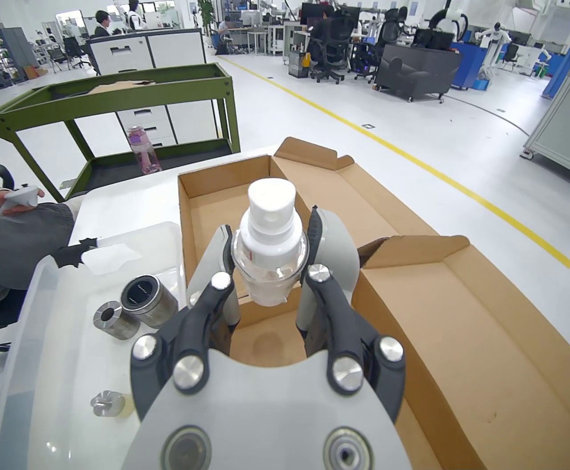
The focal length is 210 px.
Say the depth of the pink bottle seen at (x=142, y=149). (Unit: cm) No need to be exact. Say it as you would aloud.
Seventy-nine centimetres.
I'd like the distance from the camera to the green cart seen at (x=113, y=101). (Unit: cm) No need to be exact. Say it as you would aloud.
Fifty-five centimetres.
hey which is further back, point (x=172, y=290) or point (x=71, y=31)
Point (x=71, y=31).
Can you tell how far point (x=303, y=356) is from the camera? (Unit: cm) No need to be exact. Say it as you would aloud.
Twenty-seven centimetres.
Using depth, how far is the pink bottle seen at (x=142, y=149) from the green cart seen at (x=113, y=101)? (Unit: cm) No need to be exact. Say it as you would aloud.
Twenty-five centimetres.
Estimate the distance that separates point (x=172, y=290) and point (x=303, y=356). (Unit: cm) No need to be exact. Say it as you would aloud.
Twenty-three centimetres.
